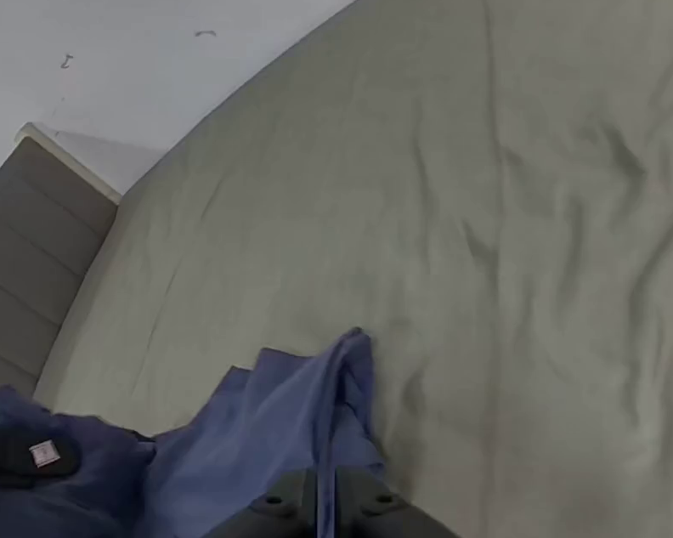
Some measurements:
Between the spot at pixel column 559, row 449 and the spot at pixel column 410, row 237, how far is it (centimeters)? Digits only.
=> 21.5
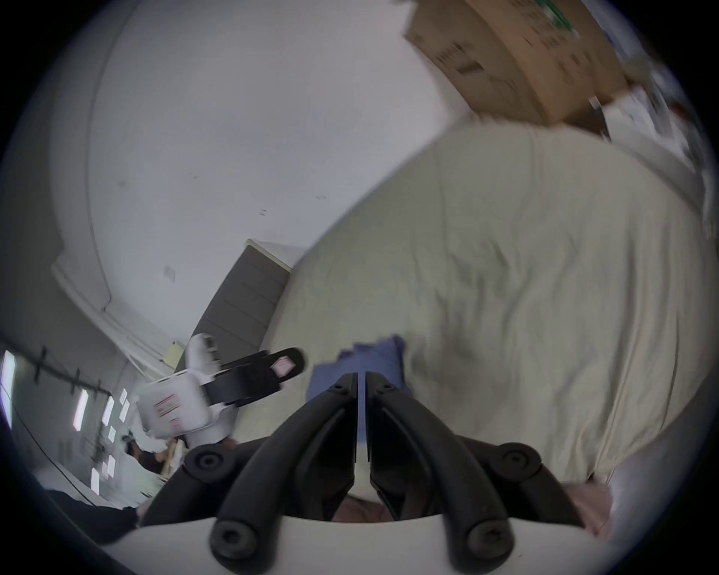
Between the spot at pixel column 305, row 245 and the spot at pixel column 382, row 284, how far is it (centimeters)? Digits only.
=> 98.8
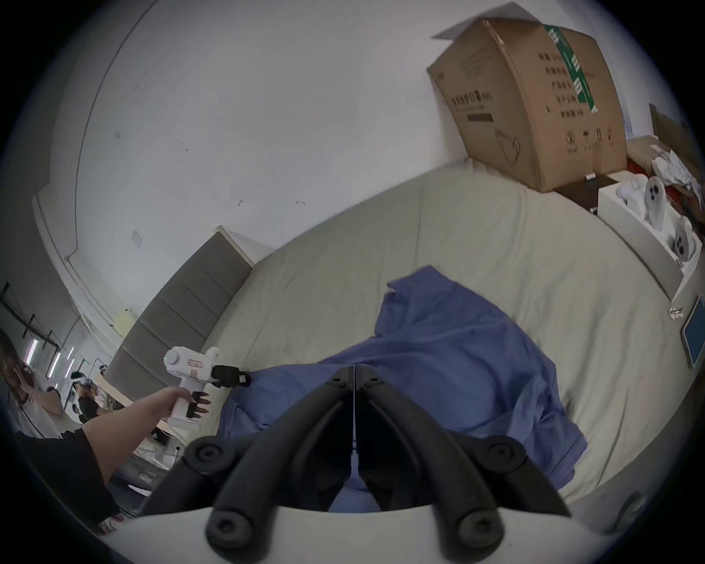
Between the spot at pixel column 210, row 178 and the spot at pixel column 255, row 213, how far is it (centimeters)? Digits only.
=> 39.0
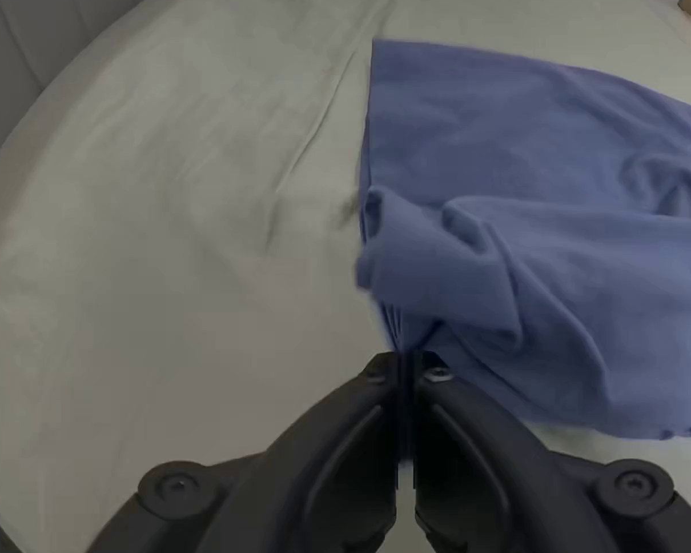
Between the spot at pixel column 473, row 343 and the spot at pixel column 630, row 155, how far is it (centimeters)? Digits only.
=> 17.6
